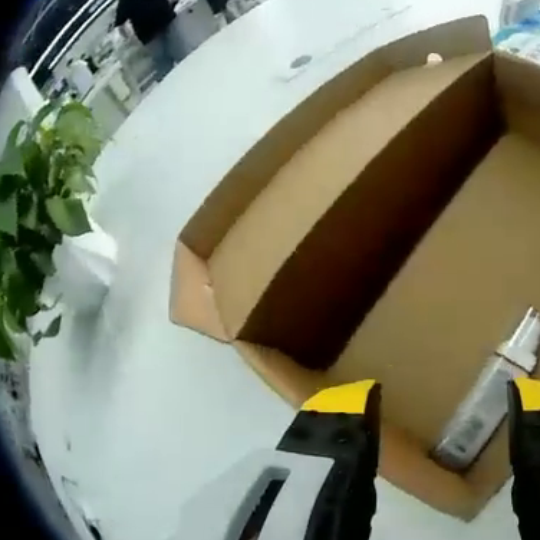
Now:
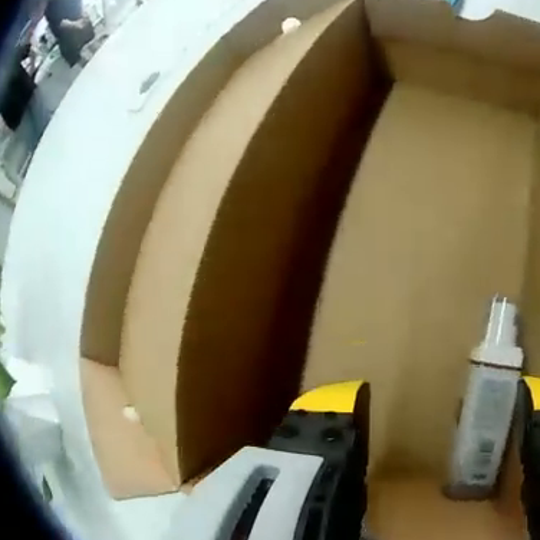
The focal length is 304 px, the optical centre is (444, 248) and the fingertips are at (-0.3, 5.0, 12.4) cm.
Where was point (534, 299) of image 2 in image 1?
out of view
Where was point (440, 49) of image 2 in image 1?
out of view
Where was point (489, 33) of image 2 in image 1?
out of view
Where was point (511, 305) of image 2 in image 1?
out of view
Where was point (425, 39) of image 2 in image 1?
[536, 100]
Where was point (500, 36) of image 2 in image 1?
out of view
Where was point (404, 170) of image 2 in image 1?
[493, 206]
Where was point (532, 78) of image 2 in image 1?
out of view
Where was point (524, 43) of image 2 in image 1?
out of view
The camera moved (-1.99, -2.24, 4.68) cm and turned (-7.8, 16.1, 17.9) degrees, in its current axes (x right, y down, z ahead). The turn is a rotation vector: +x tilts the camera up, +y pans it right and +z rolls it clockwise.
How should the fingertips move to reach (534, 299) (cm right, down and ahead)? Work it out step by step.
Same point in image 1: out of view, so can't triangulate
Depth by eye ~ 16.8 cm
Right of the camera ~ 5.2 cm
Down from the camera ~ 2.9 cm
From the fingertips = (right, down, depth) - fingertips = (5.2, 2.9, 16.8) - (-0.3, 5.0, 12.4) = (5.5, -2.1, 4.4) cm
Between the fingers? no
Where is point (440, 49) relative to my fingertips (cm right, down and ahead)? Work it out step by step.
Same point in image 1: out of view, so can't triangulate
Depth by eye ~ 18.9 cm
Right of the camera ~ -0.3 cm
Down from the camera ~ -14.6 cm
From the fingertips = (right, down, depth) - fingertips = (-0.3, -14.6, 18.9) - (-0.3, 5.0, 12.4) = (0.0, -19.6, 6.5) cm
Between the fingers? no
